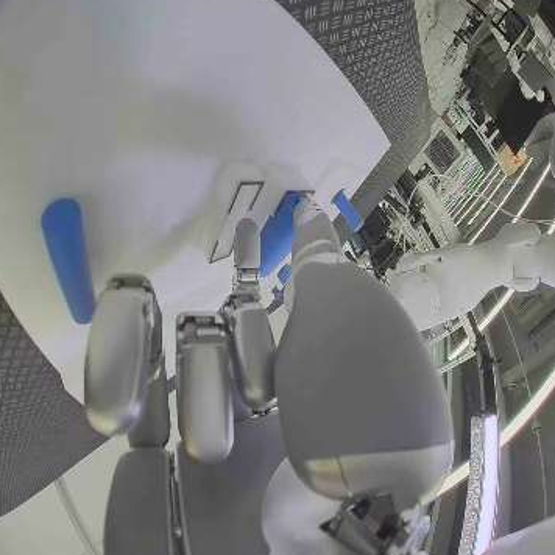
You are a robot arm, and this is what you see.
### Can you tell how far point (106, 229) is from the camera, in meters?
Its depth is about 0.075 m.

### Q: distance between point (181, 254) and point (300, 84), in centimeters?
About 10.7 cm, straight-line.

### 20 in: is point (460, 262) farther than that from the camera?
No.

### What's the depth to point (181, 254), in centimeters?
About 12.8 cm from the camera.

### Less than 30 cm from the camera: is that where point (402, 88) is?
Yes.

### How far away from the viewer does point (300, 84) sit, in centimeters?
Point (300, 84) sits about 9.4 cm away.

